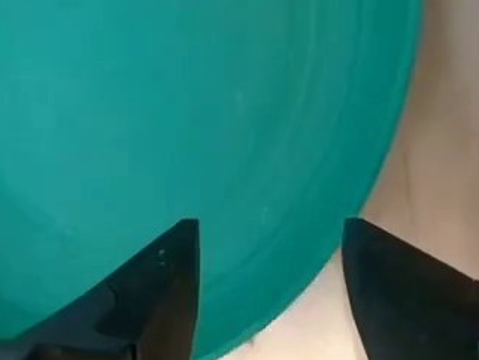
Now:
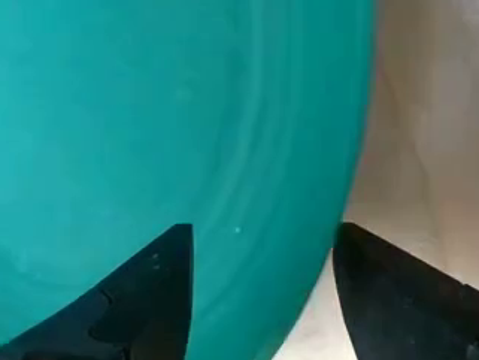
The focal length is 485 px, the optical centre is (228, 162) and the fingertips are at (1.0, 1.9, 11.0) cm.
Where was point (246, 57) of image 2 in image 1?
[296, 72]
